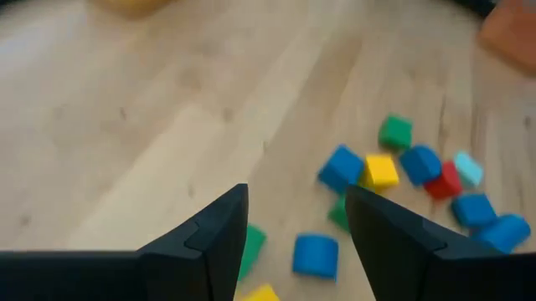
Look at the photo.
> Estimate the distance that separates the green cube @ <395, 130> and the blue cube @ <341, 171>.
about 10.3 centimetres
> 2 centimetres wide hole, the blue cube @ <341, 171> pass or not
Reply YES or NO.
NO
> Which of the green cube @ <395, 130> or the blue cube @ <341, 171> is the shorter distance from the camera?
the blue cube
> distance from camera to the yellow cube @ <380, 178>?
about 25.3 centimetres
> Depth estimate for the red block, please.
about 28.1 centimetres
